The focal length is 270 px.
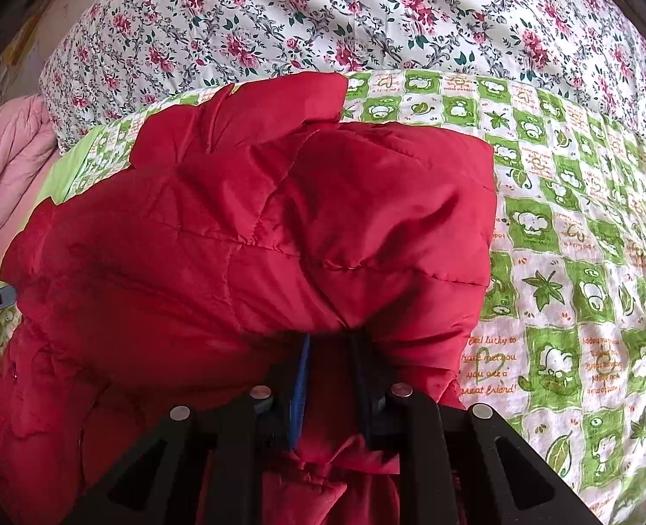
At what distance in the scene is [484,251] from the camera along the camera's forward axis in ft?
0.333

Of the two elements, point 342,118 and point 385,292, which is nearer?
point 385,292

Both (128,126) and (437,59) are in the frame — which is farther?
(128,126)

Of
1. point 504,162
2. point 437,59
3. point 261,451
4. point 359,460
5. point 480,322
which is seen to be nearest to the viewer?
point 261,451

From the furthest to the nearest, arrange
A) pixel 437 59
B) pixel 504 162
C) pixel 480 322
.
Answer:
pixel 437 59, pixel 504 162, pixel 480 322

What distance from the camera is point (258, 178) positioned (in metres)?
0.129

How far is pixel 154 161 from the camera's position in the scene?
0.721 ft

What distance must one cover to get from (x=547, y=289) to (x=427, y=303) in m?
0.089

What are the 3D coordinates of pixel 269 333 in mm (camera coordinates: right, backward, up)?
(-24, -114, -31)

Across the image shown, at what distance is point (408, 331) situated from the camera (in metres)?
0.095

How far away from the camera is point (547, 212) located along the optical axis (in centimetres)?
13.7

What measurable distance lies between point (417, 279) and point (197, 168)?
0.138 metres

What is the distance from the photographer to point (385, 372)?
8.5 cm

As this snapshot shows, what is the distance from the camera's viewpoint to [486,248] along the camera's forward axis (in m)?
0.103

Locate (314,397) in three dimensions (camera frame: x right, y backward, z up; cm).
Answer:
(-0.3, -9.6, -5.3)

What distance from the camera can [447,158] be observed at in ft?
0.367

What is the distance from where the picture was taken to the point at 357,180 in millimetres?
110

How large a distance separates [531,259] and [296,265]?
0.446 ft

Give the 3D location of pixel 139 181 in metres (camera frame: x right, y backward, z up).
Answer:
(-0.129, -0.149, 0.058)

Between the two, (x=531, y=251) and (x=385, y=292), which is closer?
(x=385, y=292)

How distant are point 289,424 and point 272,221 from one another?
8.4cm

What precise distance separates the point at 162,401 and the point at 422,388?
0.124m
